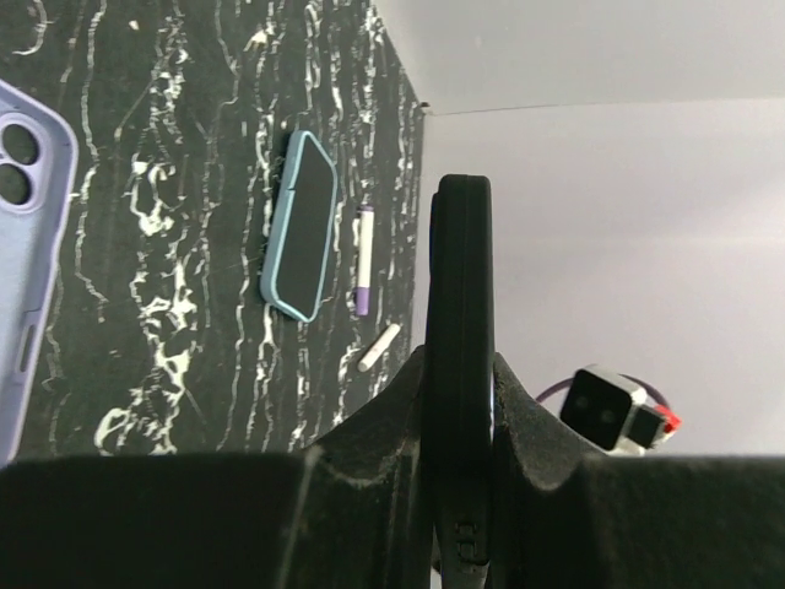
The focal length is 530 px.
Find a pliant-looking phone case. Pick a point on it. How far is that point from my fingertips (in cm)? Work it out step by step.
Where the fingertips would meet: pixel (460, 363), depth ≈ 14.9 cm
Pliant-looking phone case: pixel (10, 233), depth ≈ 20.8 cm
Forward = object depth - fingertip depth = 20.8 - 14.9 = 5.9 cm
Right of the fingertips ≈ -18.0 cm
Down from the fingertips ≈ -4.4 cm
Total distance = √(forward² + right² + down²) = √(5.9² + (-18.0)² + (-4.4)²) = 19.4 cm
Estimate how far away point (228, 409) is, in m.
0.35
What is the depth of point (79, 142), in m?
0.24
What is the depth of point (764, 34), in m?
0.69
